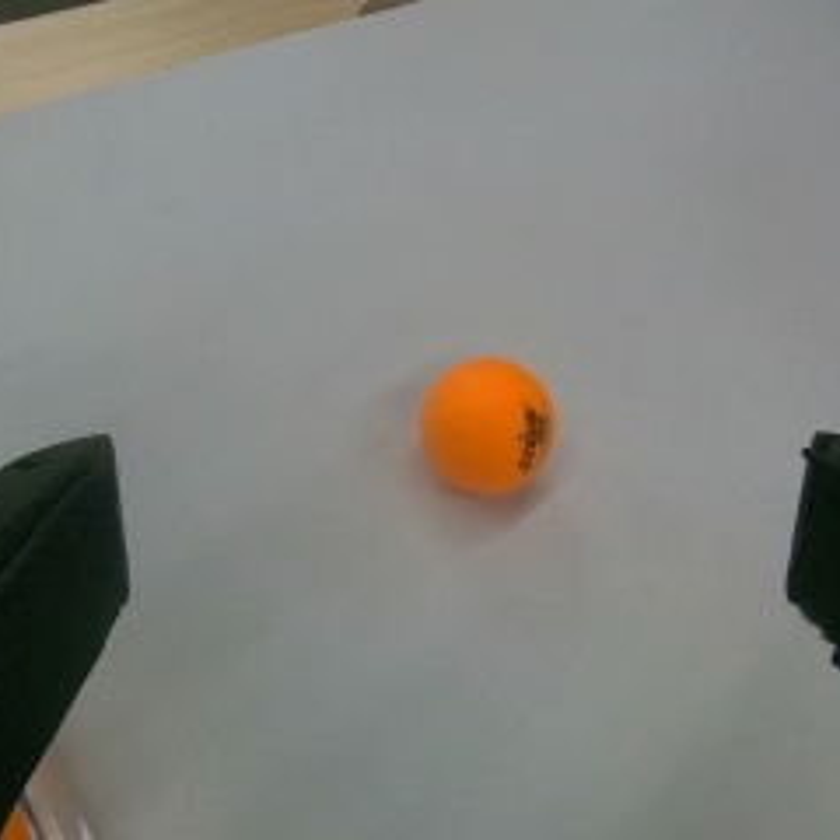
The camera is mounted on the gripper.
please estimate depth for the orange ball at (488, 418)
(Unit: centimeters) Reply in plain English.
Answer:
The distance from the camera to the orange ball at (488, 418) is 20.9 cm.
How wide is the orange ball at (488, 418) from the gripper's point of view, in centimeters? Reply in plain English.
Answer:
The real-world width of the orange ball at (488, 418) is close to 3.7 cm.
